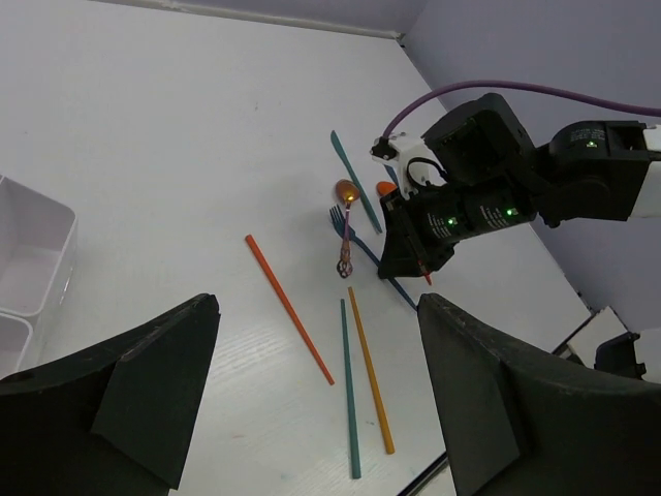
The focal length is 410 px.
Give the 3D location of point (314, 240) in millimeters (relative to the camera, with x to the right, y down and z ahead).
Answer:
(-24, -17, 505)

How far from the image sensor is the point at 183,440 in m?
0.114

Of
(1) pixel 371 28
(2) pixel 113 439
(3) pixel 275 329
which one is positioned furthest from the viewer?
(1) pixel 371 28

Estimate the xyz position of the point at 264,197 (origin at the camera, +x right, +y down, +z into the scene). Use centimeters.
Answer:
(-8.5, -6.9, 50.1)

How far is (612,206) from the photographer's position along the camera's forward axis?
0.316m

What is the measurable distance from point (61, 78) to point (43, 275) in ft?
0.803

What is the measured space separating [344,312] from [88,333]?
0.258 metres

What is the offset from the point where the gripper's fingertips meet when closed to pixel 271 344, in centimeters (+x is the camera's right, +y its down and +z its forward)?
(-5.8, 7.6, 26.2)

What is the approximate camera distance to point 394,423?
436 mm

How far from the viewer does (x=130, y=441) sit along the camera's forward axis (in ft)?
0.279

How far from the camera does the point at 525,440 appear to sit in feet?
0.219

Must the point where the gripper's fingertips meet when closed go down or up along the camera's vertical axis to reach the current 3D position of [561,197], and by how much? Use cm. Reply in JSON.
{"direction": "up", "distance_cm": 6.2}

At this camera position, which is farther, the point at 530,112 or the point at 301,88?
the point at 530,112

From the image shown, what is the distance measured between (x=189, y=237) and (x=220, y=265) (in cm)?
4.4

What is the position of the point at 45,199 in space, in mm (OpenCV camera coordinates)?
(-215, -40, 299)

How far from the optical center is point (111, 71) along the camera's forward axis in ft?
1.582

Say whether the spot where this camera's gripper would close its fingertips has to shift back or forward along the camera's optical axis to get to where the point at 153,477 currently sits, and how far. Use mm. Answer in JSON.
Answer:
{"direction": "back", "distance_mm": 54}

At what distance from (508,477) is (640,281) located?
0.819 metres

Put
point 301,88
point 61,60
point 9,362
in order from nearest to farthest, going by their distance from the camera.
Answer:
point 9,362 → point 61,60 → point 301,88

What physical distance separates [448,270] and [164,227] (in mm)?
394

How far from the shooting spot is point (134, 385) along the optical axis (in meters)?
0.087

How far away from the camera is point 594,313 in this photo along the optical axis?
74.5 cm

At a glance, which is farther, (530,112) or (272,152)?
(530,112)

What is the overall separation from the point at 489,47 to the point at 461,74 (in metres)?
0.078

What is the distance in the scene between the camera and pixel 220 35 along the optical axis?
0.616 metres

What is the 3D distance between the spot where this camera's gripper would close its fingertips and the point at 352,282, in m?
0.354

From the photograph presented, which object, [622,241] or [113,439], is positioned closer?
[113,439]
